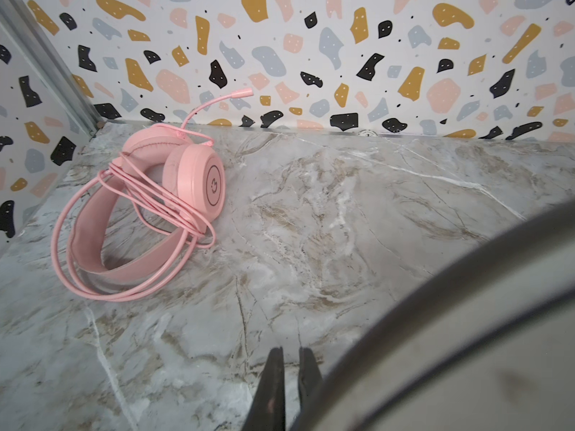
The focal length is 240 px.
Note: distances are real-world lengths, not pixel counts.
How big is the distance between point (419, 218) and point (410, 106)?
0.226 meters

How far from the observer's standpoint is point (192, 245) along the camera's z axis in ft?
1.034

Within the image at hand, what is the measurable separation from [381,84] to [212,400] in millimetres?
503

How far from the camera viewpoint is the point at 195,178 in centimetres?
28.9

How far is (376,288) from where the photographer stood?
0.297m

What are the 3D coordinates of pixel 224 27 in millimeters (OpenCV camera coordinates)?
(-98, -277, 399)

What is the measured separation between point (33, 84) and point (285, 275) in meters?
0.536

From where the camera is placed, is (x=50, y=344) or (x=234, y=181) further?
(x=234, y=181)

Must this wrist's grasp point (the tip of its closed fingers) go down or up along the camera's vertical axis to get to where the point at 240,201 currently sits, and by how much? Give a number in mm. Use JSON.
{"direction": "up", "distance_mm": 75}

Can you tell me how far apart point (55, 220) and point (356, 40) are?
0.528 metres

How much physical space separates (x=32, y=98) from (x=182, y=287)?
0.433 metres

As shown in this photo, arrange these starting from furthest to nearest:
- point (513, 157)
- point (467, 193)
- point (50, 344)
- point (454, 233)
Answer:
point (513, 157), point (467, 193), point (454, 233), point (50, 344)

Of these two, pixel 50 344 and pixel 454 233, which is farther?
pixel 454 233

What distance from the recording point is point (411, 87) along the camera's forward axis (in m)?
0.438

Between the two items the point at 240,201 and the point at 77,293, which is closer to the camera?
the point at 77,293

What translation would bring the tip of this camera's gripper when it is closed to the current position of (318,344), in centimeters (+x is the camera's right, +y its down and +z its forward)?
(3.3, 8.0, 17.1)

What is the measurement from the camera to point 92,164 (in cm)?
44.0

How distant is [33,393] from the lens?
24.8 cm

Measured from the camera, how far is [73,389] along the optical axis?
9.77 inches

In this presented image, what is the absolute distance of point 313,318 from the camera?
0.279 m

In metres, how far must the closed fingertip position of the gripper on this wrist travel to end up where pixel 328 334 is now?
0.196

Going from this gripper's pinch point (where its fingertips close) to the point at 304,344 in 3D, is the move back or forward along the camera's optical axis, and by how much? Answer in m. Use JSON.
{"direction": "forward", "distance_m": 0.172}

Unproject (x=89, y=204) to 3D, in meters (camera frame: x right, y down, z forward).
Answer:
(-0.250, -0.013, 0.316)

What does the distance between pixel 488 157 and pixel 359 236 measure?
303 mm

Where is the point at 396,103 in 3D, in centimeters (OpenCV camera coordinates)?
(20.6, -19.7, 46.0)

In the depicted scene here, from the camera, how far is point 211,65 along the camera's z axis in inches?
17.48

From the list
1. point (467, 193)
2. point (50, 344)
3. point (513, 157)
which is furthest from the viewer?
point (513, 157)
